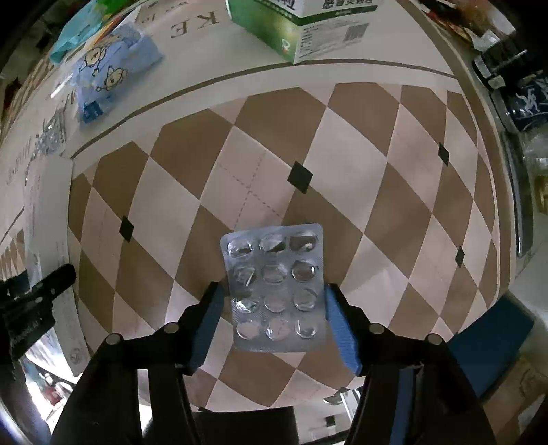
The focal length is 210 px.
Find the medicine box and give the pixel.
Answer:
(301,24)

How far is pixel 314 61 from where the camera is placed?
12.4 centimetres

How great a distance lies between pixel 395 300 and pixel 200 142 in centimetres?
18.1

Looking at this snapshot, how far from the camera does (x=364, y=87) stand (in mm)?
125

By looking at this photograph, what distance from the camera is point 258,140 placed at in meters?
0.128

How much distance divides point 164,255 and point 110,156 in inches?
3.90

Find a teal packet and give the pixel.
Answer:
(79, 30)

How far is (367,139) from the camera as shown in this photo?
0.127 metres

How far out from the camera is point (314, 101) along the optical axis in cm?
12.6

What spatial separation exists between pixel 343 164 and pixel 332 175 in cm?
1.1

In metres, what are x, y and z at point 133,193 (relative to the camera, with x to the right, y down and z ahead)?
(-0.103, -0.029, 0.130)

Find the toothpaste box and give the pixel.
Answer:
[47,239]

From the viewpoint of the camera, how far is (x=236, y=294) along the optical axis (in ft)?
0.430

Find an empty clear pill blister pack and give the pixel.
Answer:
(275,287)

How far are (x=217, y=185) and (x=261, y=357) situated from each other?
125 mm

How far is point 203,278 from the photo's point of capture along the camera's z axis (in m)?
0.134

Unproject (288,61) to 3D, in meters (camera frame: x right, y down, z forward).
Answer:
(0.013, -0.133, 0.124)

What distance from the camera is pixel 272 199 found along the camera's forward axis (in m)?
0.130
